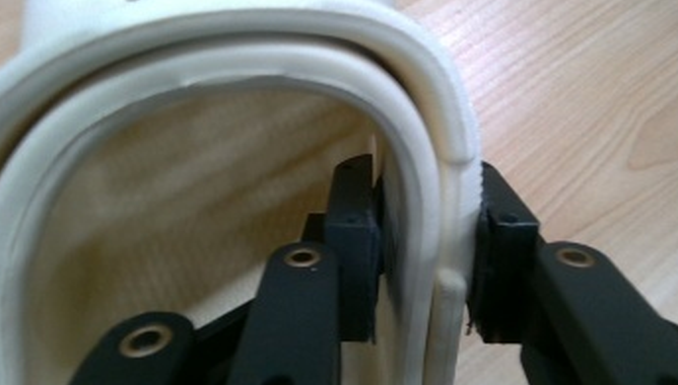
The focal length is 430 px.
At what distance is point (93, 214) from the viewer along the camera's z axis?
0.475 ft

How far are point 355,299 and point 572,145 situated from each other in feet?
0.43

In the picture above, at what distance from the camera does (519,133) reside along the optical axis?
16.7 cm

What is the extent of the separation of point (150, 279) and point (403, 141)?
4.04 inches

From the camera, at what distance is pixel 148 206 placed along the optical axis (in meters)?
0.15

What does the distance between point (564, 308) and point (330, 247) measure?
40 mm

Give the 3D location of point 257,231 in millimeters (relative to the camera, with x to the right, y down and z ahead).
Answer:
(-27, 13, 148)

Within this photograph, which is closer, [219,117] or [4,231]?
[4,231]

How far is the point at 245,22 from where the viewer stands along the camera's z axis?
6.8 cm

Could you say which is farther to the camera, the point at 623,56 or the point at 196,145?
the point at 623,56

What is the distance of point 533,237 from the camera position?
7.6 cm

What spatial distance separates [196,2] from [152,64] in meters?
0.01

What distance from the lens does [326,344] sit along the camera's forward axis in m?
0.06

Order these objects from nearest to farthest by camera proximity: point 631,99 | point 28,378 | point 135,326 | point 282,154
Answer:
point 135,326 → point 28,378 → point 282,154 → point 631,99

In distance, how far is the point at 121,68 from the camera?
2.77 inches

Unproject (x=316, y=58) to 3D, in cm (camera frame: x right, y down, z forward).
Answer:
(-0.4, -2.2, 7.1)

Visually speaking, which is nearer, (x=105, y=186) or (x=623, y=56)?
(x=105, y=186)

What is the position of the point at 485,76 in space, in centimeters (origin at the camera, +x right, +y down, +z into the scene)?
(6.1, -4.8, 17.1)

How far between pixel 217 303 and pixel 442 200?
90 millimetres

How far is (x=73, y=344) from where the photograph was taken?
0.12 meters

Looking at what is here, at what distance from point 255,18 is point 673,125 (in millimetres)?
191

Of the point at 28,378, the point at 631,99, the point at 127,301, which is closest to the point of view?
the point at 28,378

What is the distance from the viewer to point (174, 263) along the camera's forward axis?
14.3 centimetres
